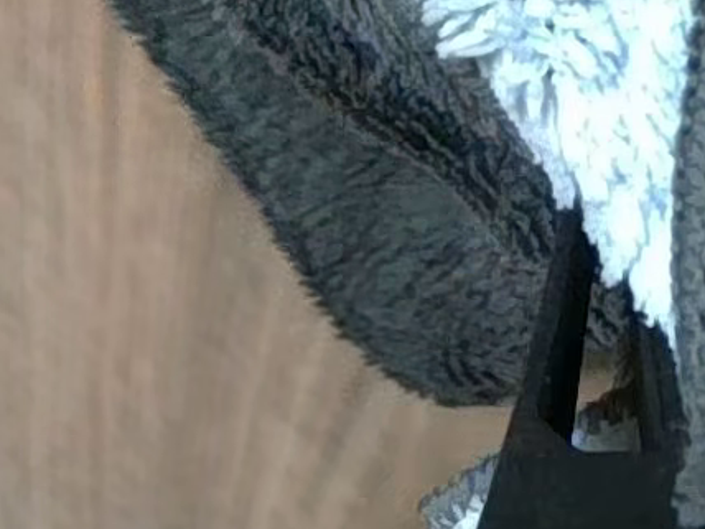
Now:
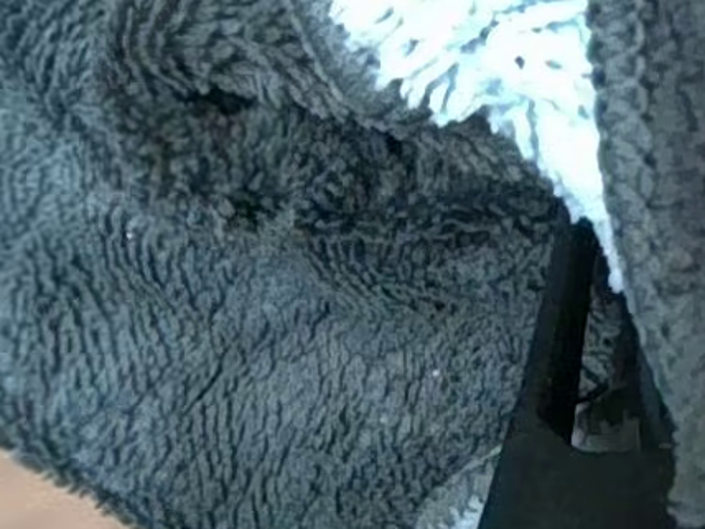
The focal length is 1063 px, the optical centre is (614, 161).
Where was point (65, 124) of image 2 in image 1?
out of view
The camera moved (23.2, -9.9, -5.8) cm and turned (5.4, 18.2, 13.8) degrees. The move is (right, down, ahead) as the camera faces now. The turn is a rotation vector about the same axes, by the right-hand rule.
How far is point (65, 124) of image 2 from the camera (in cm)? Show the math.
Same point in image 1: out of view, so can't triangulate
Depth by eye ≈ 12.6 cm
